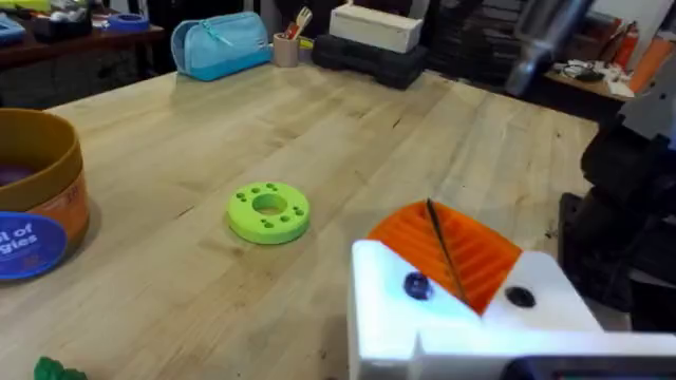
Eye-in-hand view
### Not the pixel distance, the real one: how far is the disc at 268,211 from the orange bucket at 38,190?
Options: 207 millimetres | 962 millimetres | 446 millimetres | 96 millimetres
207 millimetres

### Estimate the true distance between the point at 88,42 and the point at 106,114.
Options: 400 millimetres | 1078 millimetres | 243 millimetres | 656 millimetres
656 millimetres

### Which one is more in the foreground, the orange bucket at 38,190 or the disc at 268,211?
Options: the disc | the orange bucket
the orange bucket

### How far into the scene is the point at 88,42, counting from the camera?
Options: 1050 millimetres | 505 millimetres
1050 millimetres

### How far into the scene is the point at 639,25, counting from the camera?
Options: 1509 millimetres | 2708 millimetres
1509 millimetres

